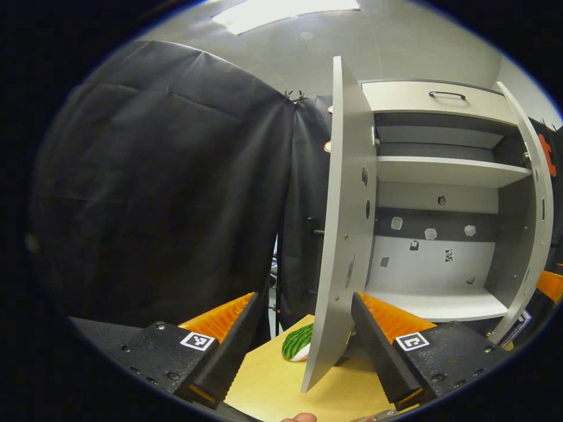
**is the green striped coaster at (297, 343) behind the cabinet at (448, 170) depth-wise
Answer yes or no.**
Yes.

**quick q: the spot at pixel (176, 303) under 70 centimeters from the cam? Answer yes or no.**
Yes.

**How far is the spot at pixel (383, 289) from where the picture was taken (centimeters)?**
~57.2 centimeters.

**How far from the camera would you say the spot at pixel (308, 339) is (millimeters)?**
~518 millimeters.

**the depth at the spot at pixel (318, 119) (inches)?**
~33.2 inches.

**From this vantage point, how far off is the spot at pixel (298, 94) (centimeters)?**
~93.2 centimeters.

